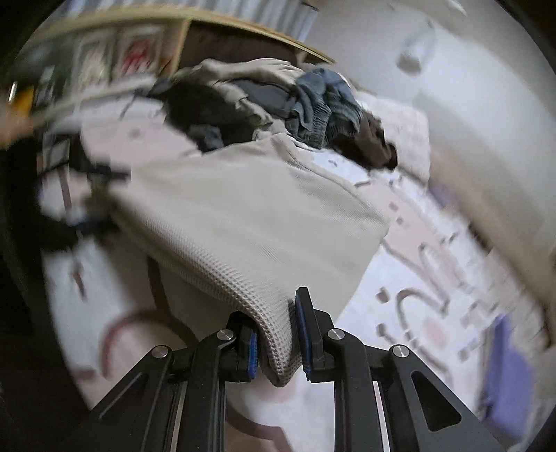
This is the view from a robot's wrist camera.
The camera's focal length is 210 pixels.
- larger camera distance the spot at pixel column 135, row 251 or the spot at pixel column 269, row 421: The spot at pixel column 135, row 251.
- the spot at pixel column 113, row 196 distance from viewpoint: 0.137 metres.
- the spot at pixel column 374, row 296 camera depth: 0.249 metres.
